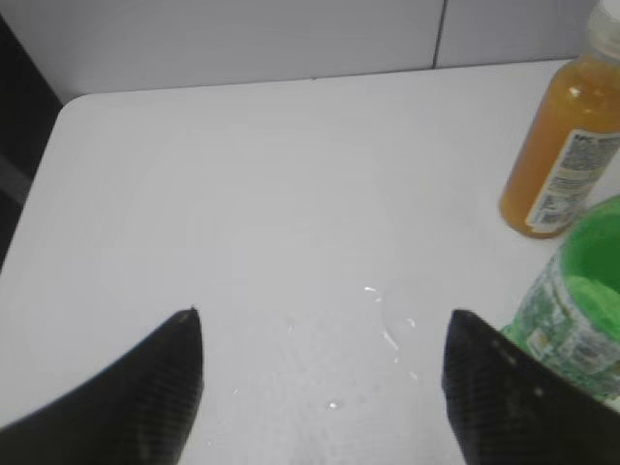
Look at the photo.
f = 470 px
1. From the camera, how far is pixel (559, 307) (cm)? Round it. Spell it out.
nineteen centimetres
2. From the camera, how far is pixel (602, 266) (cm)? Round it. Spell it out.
eighteen centimetres
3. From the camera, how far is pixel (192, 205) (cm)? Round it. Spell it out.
forty-two centimetres
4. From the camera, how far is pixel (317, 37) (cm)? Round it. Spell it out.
forty-six centimetres
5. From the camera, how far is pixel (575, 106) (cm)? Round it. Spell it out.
twenty-seven centimetres
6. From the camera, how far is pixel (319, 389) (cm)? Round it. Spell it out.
thirty-three centimetres
